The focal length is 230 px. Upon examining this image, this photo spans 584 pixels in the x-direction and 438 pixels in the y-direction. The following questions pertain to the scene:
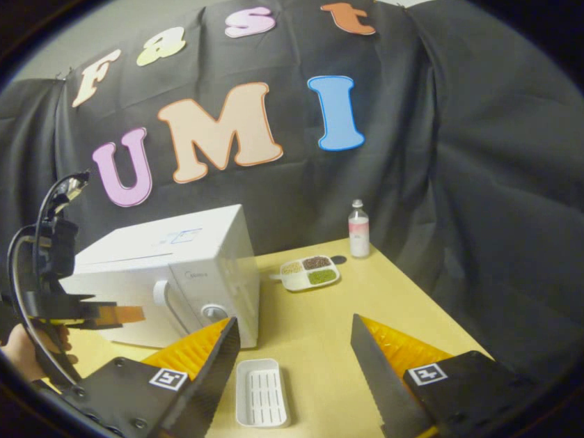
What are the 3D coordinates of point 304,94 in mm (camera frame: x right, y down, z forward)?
(40, -446, 596)

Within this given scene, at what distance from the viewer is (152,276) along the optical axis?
0.280 meters

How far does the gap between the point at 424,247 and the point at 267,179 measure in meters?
0.690

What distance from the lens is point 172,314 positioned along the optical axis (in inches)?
10.75

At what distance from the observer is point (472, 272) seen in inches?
23.57

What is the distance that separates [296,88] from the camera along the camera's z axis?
0.587m

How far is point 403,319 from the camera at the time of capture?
1.187 feet

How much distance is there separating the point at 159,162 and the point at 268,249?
51.6 centimetres

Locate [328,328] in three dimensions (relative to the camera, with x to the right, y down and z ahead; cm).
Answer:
(7.3, 24.7, 39.0)

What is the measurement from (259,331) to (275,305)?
0.304ft

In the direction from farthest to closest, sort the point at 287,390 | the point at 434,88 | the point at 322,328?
the point at 434,88 > the point at 322,328 > the point at 287,390

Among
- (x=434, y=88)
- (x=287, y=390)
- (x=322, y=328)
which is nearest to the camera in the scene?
(x=287, y=390)

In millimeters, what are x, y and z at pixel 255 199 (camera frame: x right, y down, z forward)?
(-118, -72, 705)

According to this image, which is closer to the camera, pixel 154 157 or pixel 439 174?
pixel 154 157

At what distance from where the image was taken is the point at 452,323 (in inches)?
11.83

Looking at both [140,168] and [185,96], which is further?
[140,168]

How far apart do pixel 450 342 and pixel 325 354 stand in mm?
237

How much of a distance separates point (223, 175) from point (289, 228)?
11.70 inches

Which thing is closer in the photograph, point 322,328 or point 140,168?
point 322,328

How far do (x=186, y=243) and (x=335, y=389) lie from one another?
1.197 feet

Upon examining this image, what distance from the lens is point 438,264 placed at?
2.561 ft

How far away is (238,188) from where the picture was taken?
686 millimetres

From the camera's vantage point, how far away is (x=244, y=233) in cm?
52.5
